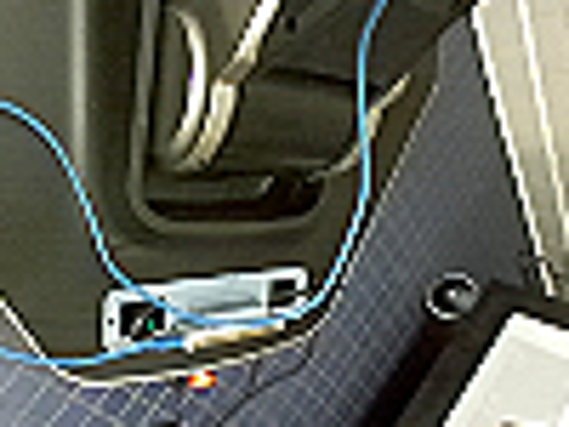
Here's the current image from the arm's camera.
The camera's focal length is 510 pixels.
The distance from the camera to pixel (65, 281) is 13.9 inches.
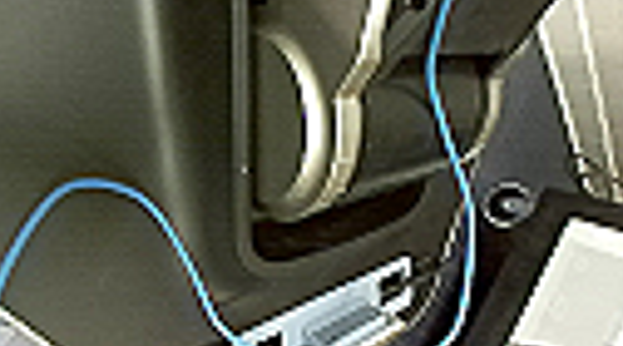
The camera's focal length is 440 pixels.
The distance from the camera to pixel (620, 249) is 41.1 inches.
